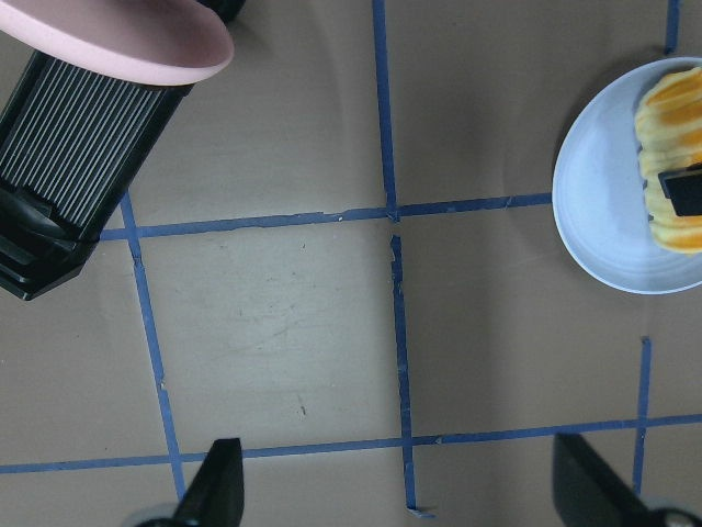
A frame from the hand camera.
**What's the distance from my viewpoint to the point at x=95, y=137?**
approximately 16.7 inches

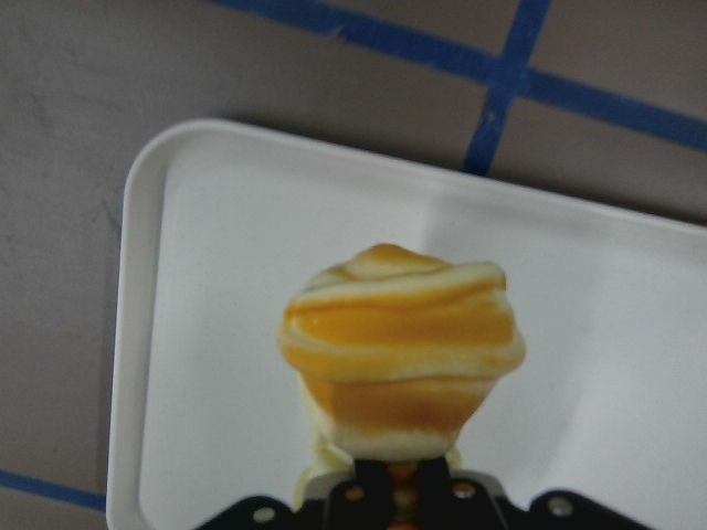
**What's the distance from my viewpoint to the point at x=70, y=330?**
approximately 8.7 inches

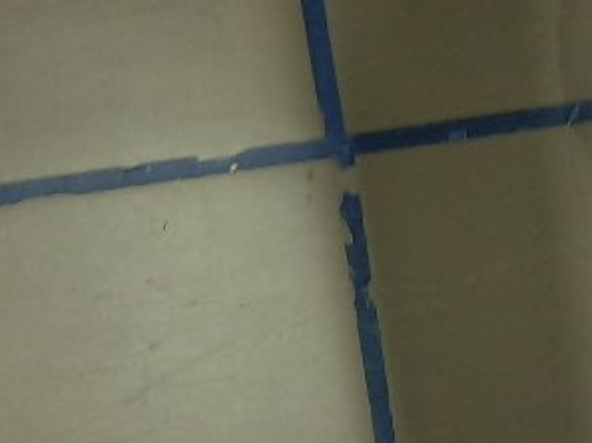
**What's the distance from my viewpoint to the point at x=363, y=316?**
approximately 17.5 inches

